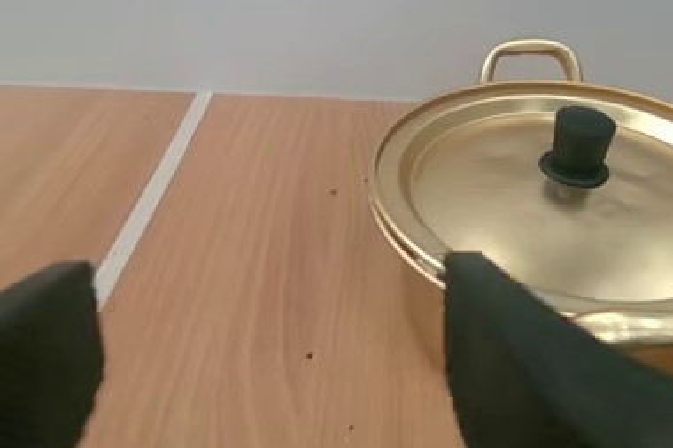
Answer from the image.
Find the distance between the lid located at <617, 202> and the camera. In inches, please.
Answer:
The lid located at <617, 202> sits about 10.7 in away.
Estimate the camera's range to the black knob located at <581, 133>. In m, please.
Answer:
0.266 m from the camera.
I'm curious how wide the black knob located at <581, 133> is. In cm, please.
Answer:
It's about 2.1 cm across.
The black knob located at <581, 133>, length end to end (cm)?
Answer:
That's around 3.2 cm.
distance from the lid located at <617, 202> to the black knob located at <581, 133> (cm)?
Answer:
approx 3.2 cm
